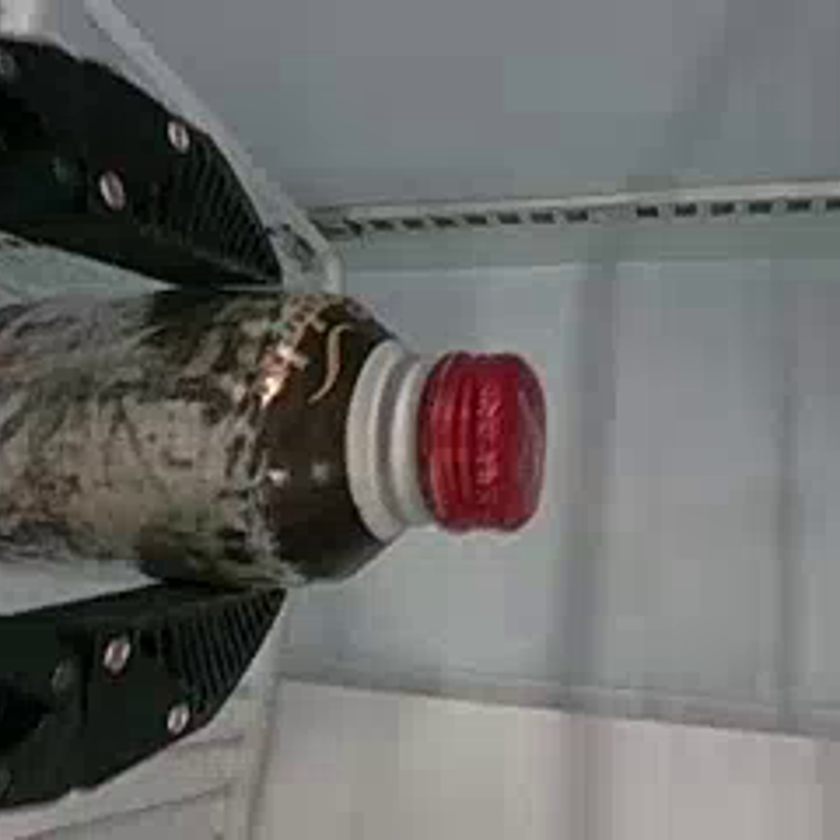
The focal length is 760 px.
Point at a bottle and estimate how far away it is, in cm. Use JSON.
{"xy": [211, 435], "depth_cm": 14.1}
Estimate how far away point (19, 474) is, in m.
0.152
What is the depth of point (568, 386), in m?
0.319
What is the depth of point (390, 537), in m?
0.160
